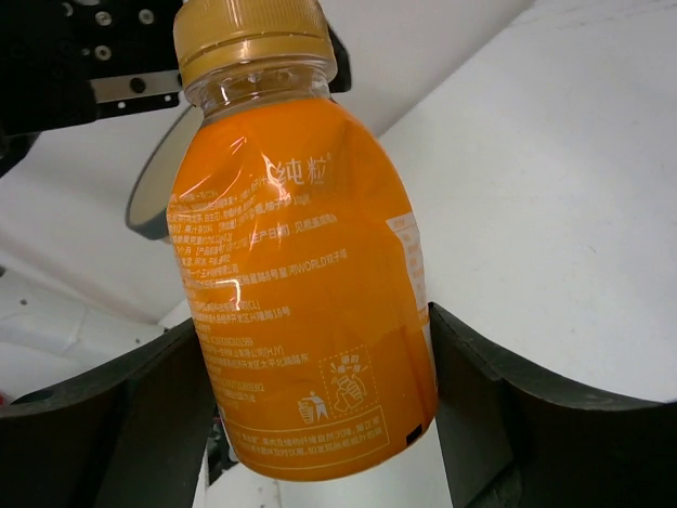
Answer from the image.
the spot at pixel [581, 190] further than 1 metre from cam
No.
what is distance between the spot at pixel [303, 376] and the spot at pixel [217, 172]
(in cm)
5.1 centimetres.
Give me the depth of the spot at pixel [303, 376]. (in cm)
9.7 centimetres.
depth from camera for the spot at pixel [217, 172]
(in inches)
3.9 inches.
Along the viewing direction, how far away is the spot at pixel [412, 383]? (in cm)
10.5 centimetres.
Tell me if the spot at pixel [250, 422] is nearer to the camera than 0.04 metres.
No.
